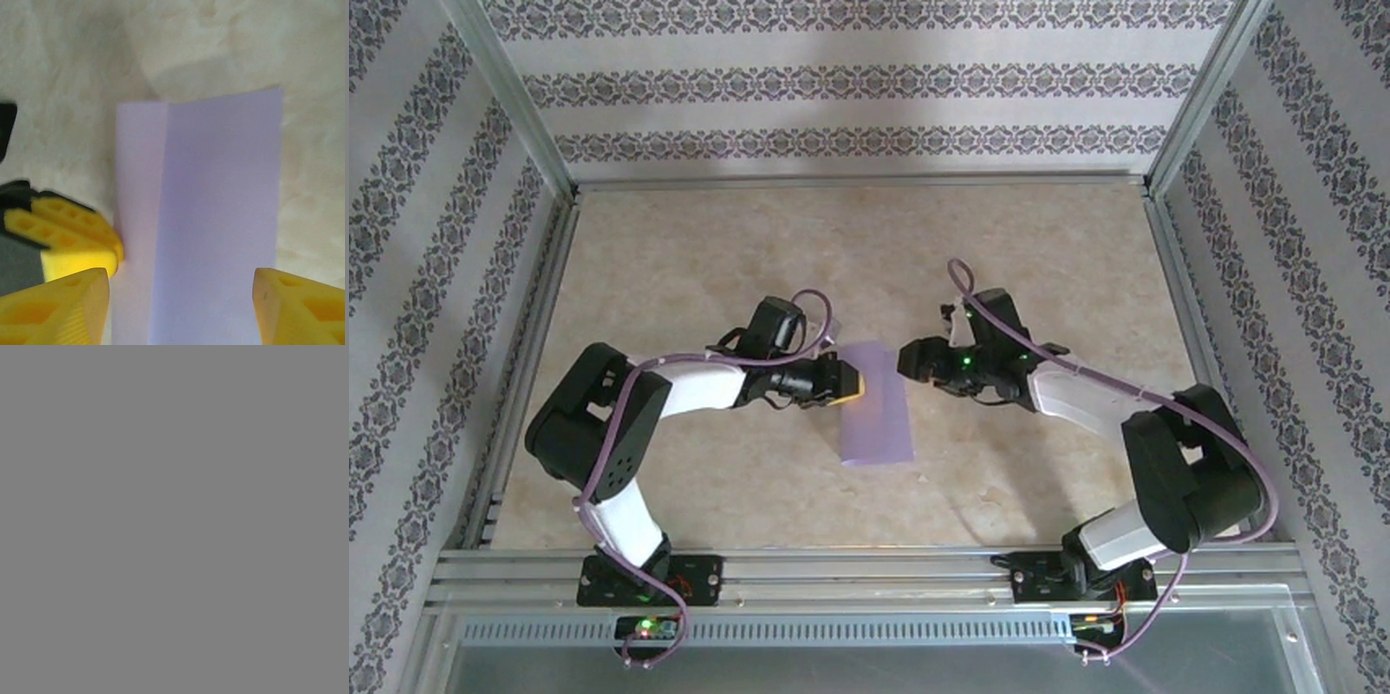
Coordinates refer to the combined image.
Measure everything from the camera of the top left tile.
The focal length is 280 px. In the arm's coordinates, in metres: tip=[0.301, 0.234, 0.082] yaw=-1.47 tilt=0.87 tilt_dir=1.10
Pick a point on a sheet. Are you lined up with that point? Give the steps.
Sheet: at (223, 216)
Going straight down, the gripper lands at: (280, 241)
Offset right in the image ~ -0.035 m
Offset up in the image ~ 0.010 m
Image right, in the arm's axes = (cos(yaw), sin(yaw)) = (cos(-1.47), sin(-1.47)) = (0.101, -0.995)
Image up, in the arm's axes = (-sin(yaw), cos(yaw)) = (0.995, 0.101)
Move = offset right * image right + offset up * image up = -0.035 * (0.101, -0.995) + 0.010 * (0.995, 0.101) = (0.006, 0.036) m
Goal = tip + move = (0.301, 0.234) + (0.006, 0.036) = (0.307, 0.270) m
Distance to move = sqrt(0.006**2 + 0.036**2) = 0.036 m
Lined up (within 0.02 m)? 0.036 >= 0.02, so no
